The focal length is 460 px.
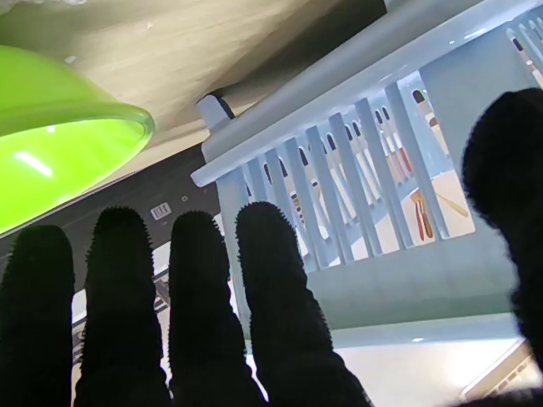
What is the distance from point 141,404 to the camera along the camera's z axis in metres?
0.096

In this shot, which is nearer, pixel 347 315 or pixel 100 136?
pixel 100 136

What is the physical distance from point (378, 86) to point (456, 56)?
39 millimetres

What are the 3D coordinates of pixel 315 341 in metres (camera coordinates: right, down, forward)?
(0.009, 0.032, 0.109)

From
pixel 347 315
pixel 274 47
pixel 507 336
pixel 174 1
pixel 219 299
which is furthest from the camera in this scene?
pixel 274 47

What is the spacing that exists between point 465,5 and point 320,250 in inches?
6.12

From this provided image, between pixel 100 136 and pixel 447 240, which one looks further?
pixel 447 240

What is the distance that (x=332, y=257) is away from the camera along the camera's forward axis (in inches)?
11.63

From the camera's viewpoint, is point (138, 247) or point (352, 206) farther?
point (352, 206)

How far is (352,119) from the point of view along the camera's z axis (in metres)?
0.279

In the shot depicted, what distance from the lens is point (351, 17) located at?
0.364 metres

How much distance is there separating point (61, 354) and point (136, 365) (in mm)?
19

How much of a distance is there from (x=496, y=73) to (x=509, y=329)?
0.381 ft

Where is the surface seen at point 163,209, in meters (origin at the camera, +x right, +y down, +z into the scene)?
(-0.146, 0.008, 0.602)

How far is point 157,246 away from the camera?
0.590 m

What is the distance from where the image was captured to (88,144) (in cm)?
17.5

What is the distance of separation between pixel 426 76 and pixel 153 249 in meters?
0.433

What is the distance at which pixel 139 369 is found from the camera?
104 mm

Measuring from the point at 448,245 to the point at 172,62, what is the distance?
0.175 metres

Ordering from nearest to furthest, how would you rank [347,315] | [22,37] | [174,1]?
[22,37] → [174,1] → [347,315]

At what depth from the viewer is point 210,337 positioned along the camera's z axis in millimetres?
114

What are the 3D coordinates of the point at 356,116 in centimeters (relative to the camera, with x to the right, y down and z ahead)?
(4.8, -5.0, 27.3)

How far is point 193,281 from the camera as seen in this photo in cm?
12.5
